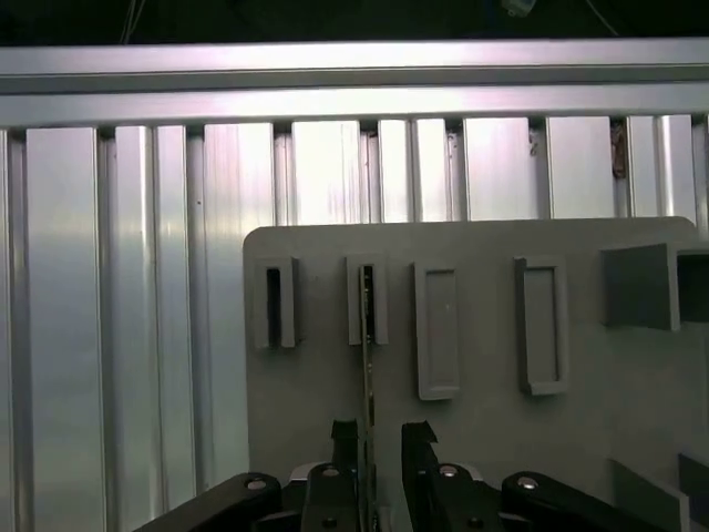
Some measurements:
For the slowest grab of the grey plastic holder plate seen at (626, 387), should the gripper parked at the right or left edge of the picture be used?
left
Which edge of the photo, right or left, is the grey plastic holder plate seen at (626, 387) farther from?
left
